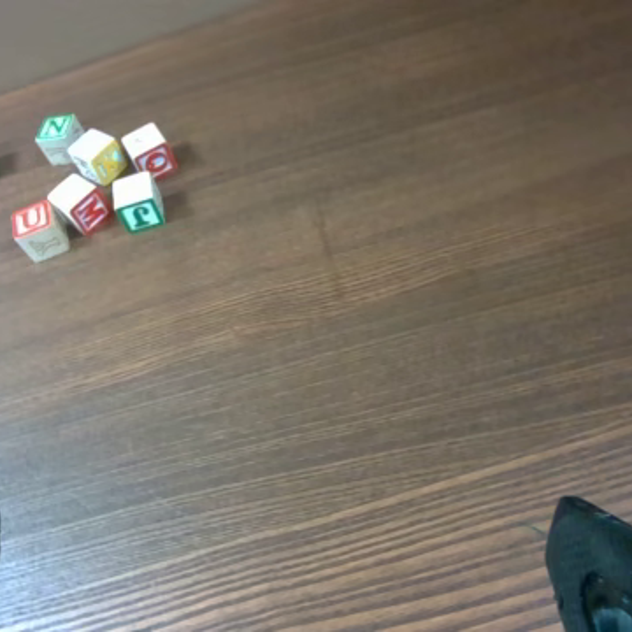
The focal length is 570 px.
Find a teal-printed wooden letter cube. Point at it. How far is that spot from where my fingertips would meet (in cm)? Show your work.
Where the fingertips would meet: pixel (272, 524), depth ≈ 9.5 cm
Teal-printed wooden letter cube: pixel (136, 193), depth ≈ 42.5 cm
Ahead = object depth - fingertip depth = 42.5 - 9.5 = 33.0 cm
Right of the fingertips ≈ -10.3 cm
Down from the fingertips ≈ -12.5 cm
Distance = √(ahead² + right² + down²) = √(33.0² + (-10.3)² + (-12.5)²) = 36.8 cm
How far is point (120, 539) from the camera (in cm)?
31.7
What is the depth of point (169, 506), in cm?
32.1
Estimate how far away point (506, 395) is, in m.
0.32
